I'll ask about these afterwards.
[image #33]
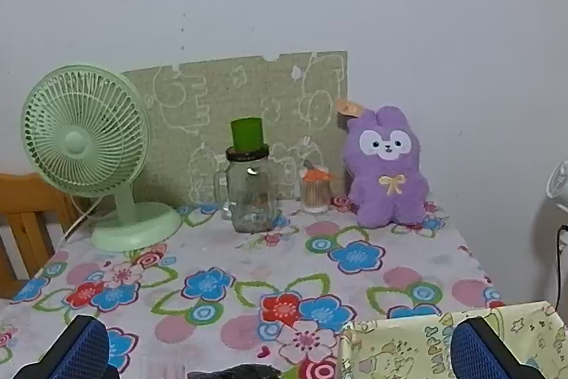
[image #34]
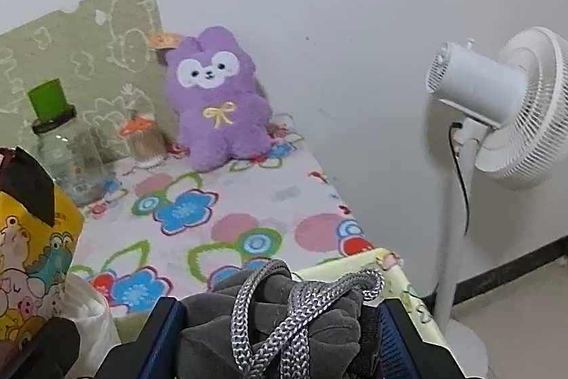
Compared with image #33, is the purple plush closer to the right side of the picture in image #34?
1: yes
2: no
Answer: 2
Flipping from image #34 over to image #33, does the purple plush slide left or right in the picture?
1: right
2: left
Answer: 1
